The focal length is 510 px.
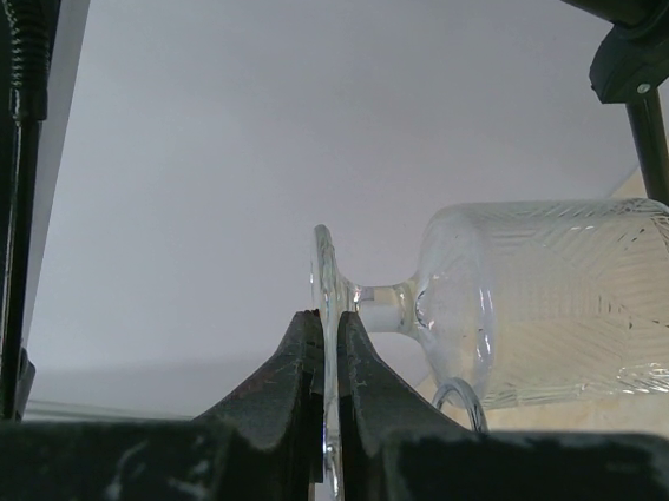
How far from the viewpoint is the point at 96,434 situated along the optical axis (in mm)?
34

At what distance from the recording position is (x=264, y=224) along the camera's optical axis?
55.3 centimetres

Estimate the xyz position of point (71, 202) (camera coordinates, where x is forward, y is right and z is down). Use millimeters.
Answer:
(517, -265, -49)

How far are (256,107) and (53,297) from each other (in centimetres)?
37.6

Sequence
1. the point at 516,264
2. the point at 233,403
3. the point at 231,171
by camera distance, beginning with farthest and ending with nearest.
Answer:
the point at 231,171, the point at 516,264, the point at 233,403

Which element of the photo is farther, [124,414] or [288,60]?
[124,414]

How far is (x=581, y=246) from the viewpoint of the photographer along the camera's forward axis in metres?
0.151

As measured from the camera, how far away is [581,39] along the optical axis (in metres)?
0.410

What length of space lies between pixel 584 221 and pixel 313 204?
394mm

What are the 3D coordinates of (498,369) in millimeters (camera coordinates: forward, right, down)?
(143, 46, 34)

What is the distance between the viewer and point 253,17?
0.389 metres

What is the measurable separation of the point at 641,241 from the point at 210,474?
0.510ft

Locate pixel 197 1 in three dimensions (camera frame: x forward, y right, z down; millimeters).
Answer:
(378, -101, -185)

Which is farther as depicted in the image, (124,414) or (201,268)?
(124,414)

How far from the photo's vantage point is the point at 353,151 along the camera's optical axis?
1.597ft

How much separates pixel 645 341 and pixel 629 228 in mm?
34

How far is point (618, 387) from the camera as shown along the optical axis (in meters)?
0.145

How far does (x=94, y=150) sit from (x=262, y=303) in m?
0.278

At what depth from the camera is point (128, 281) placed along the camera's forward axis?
2.012 ft

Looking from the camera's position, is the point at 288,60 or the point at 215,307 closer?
the point at 288,60

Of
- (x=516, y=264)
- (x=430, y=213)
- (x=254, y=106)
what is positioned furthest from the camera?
(x=430, y=213)

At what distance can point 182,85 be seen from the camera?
428 millimetres

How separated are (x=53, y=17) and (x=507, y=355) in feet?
0.428
